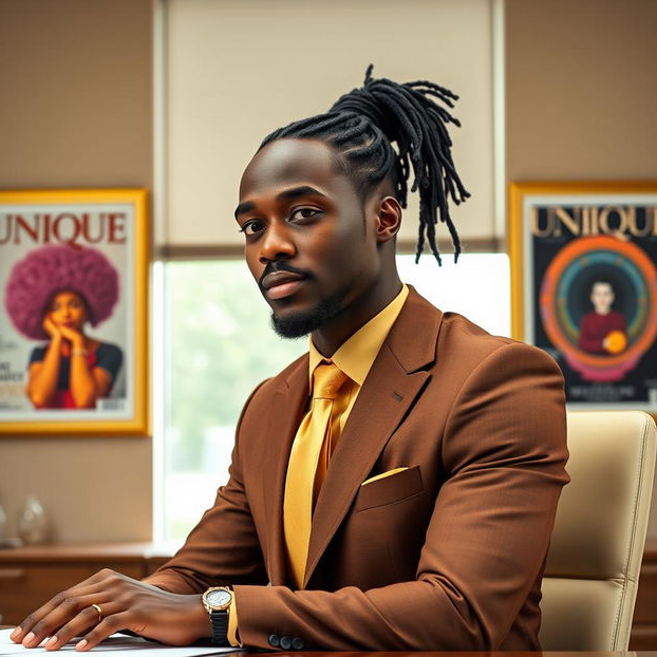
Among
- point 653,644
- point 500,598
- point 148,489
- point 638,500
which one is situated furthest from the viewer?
point 148,489

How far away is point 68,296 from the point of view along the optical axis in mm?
4595

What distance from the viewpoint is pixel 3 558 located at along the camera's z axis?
3.94 m

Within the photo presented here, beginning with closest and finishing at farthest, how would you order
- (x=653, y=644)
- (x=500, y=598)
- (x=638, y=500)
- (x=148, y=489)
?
1. (x=500, y=598)
2. (x=638, y=500)
3. (x=653, y=644)
4. (x=148, y=489)

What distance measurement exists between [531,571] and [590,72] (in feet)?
11.7

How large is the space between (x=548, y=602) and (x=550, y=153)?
9.84 feet

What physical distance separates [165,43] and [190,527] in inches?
85.7

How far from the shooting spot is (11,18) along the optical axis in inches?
185

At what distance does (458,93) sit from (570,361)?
1.30 meters

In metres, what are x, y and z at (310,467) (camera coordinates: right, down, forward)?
(-0.03, 0.23, 1.73)

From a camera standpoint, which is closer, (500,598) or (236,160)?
(500,598)

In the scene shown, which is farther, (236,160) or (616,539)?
(236,160)

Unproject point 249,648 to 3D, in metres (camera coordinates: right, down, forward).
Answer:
(-0.10, 0.42, 1.39)

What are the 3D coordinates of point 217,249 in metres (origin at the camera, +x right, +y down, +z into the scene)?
(-0.50, -0.35, 4.70)

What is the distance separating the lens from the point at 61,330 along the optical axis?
460 cm

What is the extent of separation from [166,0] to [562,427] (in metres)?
3.78

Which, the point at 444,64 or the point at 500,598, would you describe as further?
the point at 444,64

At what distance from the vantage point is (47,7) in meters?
4.71

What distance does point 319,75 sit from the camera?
476cm

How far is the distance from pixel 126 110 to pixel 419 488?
3431 mm

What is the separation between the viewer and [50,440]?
4.57 m

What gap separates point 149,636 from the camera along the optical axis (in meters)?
1.39

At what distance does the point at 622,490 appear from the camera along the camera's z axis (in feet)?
5.99
